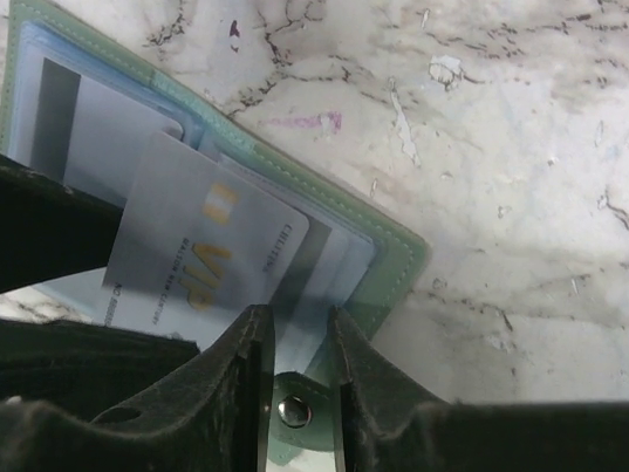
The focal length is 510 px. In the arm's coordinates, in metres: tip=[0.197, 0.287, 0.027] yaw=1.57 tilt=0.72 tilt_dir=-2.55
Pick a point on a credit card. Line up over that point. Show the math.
Credit card: at (209, 233)
Going straight down, the gripper lands at: (312, 306)
Gap right in the picture ~ -0.032 m
Gap up in the picture ~ 0.022 m
Picture right, in the arm's axes = (cos(yaw), sin(yaw)) = (cos(1.57), sin(1.57)) = (0.001, 1.000)
Picture up, in the arm's axes = (-sin(yaw), cos(yaw)) = (-1.000, 0.001)
Move = gap right * picture right + gap up * picture up = -0.032 * (0.001, 1.000) + 0.022 * (-1.000, 0.001) = (-0.022, -0.032) m
Target = tip + move = (0.197, 0.287) + (-0.022, -0.032) = (0.175, 0.255) m
Length of the move = sqrt((-0.022)**2 + (-0.032)**2) = 0.039 m
Lined up before moving (within 0.02 m)? 0.039 >= 0.02, so no
